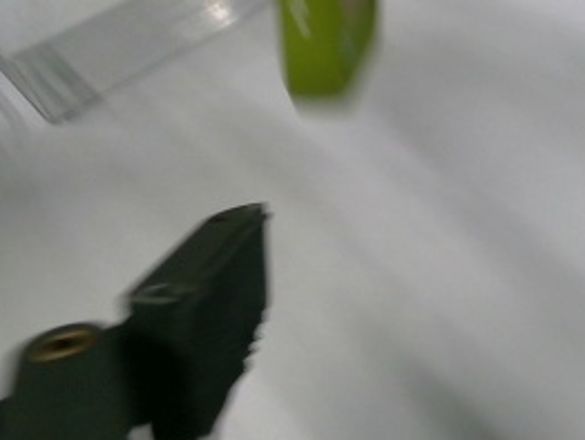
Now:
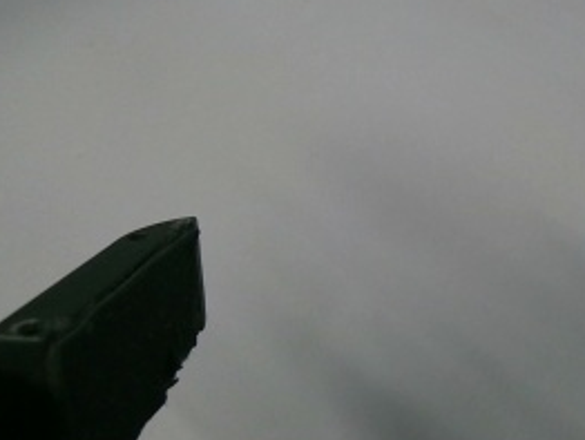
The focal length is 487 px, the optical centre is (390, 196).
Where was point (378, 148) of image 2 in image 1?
[533, 343]
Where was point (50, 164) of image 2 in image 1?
hidden
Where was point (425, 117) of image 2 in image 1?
[584, 302]
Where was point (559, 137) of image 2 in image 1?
out of view
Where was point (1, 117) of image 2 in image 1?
[117, 263]
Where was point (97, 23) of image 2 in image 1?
[210, 150]
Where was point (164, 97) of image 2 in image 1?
[284, 251]
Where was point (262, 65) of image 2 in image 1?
[388, 216]
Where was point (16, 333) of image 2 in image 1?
on the gripper
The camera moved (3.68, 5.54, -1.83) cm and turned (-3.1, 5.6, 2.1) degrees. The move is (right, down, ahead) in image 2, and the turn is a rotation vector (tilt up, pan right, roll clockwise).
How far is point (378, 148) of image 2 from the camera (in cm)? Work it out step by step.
Same point in image 1: (533, 343)
Lens distortion: small
With the camera's turn undone = (533, 343) rotated by (3.1, -5.6, -2.1) degrees = (486, 307)
Disparity in y = 307 - 148 = 159 px
Pixels from centre = 307 - 196 = 111 px
Depth = (focal length × move down - pixels from centre × move ahead) / disparity = (487 × 5.54 - 111 × (-1.83)) / 159 = (2697.98 - (-203.13)) / 159 = 2901.11 / 159 = 18.2 cm
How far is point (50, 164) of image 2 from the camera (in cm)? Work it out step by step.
Same point in image 1: hidden, so can't triangulate
Estimated depth ≈ 18.8 cm
